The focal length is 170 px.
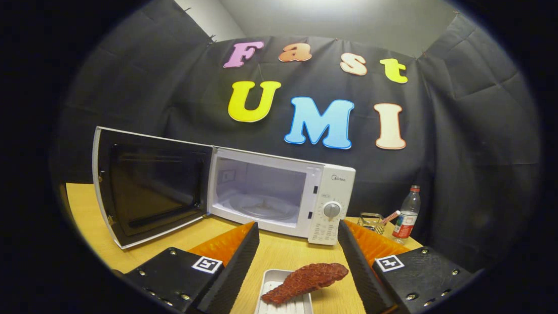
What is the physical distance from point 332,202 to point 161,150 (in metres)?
0.394

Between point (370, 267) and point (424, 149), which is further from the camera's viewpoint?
point (424, 149)

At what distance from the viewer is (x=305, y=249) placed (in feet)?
1.091

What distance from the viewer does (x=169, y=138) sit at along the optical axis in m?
0.949

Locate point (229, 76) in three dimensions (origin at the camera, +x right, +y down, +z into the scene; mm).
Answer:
(-359, -632, 987)

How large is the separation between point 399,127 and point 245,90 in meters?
0.918

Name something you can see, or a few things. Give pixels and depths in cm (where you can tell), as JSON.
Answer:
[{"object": "small white ribbed tray", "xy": [282, 306]}, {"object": "glass turntable", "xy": [264, 207]}, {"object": "white microwave", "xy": [295, 197]}, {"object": "small wire holder", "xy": [372, 221]}, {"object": "clear water bottle", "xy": [406, 215]}, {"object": "wooden table", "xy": [290, 253], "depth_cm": 31.5}]

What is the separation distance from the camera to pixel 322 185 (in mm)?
349

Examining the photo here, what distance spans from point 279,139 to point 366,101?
536 mm

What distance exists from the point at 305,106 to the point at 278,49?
626 millimetres

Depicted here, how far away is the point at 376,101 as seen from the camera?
749 mm

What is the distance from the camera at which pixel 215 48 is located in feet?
3.452

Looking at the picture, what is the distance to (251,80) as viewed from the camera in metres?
0.962

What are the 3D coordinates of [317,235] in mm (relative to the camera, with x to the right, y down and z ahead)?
(86, 214, 346)

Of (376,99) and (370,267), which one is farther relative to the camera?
(376,99)

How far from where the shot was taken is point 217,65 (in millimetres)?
1014

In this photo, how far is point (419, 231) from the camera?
21.12 inches
